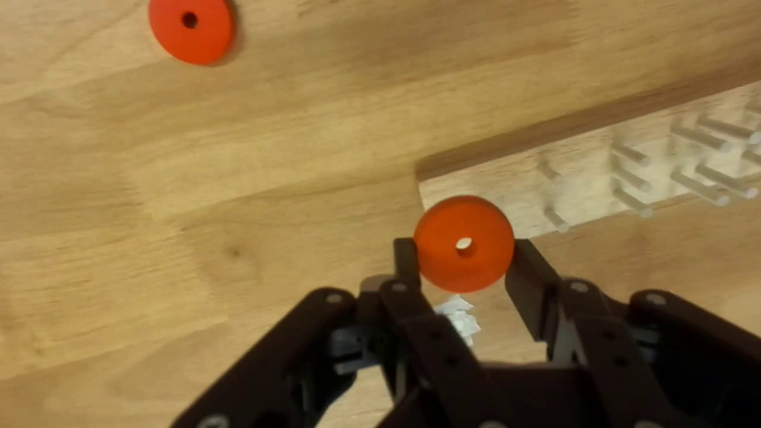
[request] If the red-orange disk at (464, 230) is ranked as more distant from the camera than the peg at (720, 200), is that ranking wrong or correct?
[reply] wrong
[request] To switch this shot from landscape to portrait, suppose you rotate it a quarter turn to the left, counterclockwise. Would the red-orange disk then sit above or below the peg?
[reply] below
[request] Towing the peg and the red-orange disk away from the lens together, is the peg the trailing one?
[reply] no
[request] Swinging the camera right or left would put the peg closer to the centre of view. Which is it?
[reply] right
